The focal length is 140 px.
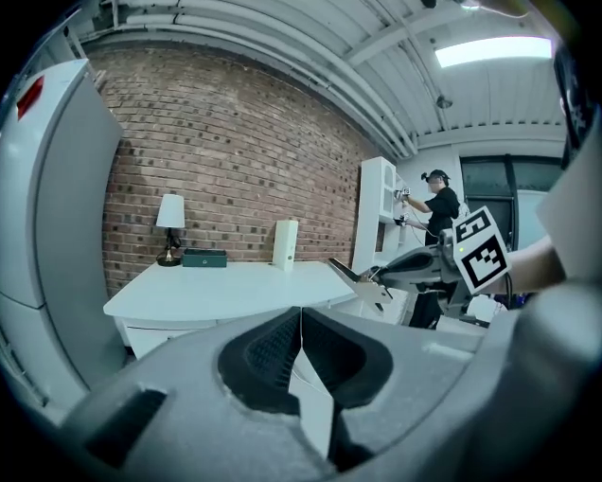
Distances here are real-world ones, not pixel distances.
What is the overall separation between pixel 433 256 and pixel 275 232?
0.986 m

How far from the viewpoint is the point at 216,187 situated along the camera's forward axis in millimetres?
821

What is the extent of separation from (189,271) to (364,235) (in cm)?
154.4

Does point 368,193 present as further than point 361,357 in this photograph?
Yes

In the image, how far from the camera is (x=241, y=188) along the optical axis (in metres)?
0.913

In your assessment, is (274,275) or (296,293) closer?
(296,293)

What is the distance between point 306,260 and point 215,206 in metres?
0.856

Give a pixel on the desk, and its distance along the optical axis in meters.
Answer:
(224, 282), 0.584 meters

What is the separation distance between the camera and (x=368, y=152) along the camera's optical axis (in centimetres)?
170.7

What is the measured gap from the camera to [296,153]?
1.109 m

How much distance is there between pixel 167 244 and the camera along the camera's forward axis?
0.629 meters

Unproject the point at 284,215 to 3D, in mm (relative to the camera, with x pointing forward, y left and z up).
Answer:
(1117, 132, 204)

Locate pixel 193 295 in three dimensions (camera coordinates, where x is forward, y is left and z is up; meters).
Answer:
(0.420, 0.380, -0.196)

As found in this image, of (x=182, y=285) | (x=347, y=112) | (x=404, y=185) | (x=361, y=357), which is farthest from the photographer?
(x=404, y=185)

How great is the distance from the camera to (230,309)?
1.327ft

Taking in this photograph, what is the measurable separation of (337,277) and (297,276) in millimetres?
265

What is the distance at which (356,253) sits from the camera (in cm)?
155.5

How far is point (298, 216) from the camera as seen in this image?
1192mm
